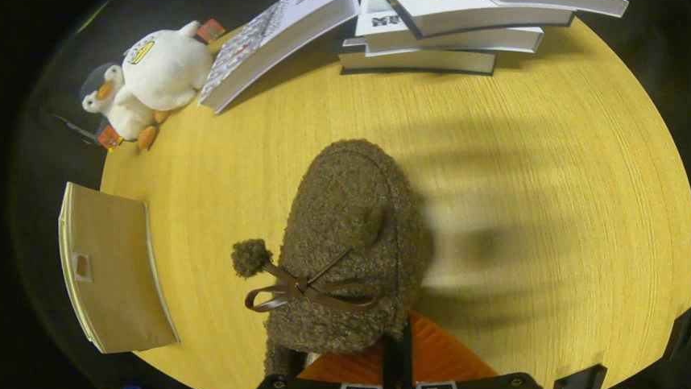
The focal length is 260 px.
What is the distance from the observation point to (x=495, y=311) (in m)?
0.169

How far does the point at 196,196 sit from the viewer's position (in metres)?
0.318

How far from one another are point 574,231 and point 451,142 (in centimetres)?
14.2

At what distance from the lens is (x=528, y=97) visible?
7.62 inches

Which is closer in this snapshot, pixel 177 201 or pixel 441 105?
pixel 441 105

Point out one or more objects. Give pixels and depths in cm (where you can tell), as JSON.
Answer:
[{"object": "yellow table", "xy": [560, 176], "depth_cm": 17.1}, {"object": "white plush duck", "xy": [150, 76]}]

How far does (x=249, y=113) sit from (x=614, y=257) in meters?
0.440

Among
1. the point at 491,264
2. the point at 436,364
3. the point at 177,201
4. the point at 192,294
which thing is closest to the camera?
the point at 436,364

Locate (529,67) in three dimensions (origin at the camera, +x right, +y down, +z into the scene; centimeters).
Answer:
(18.2, -16.2, 19.8)

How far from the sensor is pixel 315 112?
10.72 inches

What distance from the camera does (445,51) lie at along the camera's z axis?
7.97 inches

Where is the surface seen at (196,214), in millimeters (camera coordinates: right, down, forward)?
(-201, 26, 311)

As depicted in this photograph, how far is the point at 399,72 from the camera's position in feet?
0.813

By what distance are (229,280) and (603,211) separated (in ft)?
1.284

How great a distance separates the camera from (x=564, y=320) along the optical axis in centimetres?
14.1

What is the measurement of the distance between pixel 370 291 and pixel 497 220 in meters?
0.137

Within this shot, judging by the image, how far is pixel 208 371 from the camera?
0.886 ft

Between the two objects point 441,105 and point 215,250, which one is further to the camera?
point 215,250
